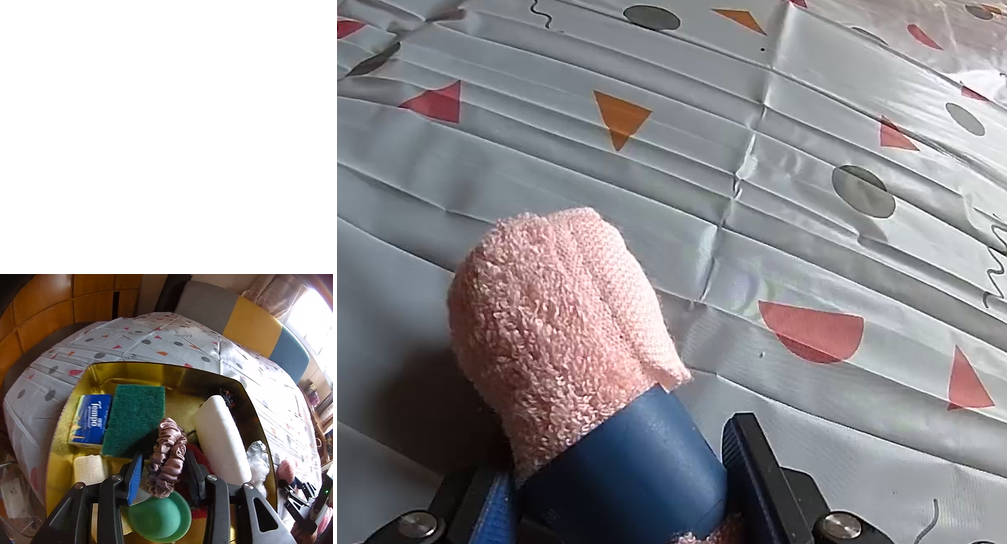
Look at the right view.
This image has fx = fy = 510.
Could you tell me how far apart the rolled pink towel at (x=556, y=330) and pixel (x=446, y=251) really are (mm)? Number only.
66

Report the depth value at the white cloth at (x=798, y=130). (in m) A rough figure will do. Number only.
0.22

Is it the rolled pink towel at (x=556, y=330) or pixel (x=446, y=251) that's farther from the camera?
pixel (x=446, y=251)

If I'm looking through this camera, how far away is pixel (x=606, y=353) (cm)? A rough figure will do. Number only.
10

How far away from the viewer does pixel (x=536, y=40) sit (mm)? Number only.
219

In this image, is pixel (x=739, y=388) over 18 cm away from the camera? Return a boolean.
False

